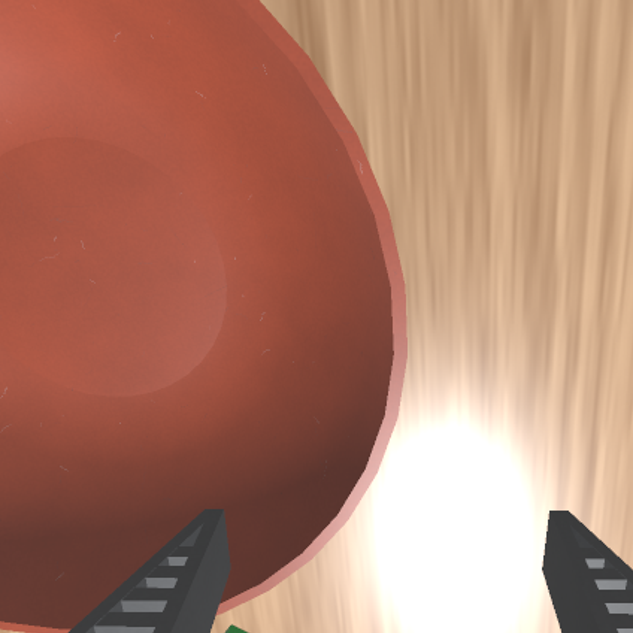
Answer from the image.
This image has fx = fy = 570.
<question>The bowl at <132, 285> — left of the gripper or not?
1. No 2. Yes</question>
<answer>2</answer>
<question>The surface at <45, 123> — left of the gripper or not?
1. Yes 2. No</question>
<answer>1</answer>
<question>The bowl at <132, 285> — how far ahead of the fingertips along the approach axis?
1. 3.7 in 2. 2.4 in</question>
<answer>2</answer>
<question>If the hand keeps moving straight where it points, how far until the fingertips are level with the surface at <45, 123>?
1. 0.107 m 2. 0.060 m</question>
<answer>2</answer>
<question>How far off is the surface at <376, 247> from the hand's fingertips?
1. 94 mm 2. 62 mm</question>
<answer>2</answer>
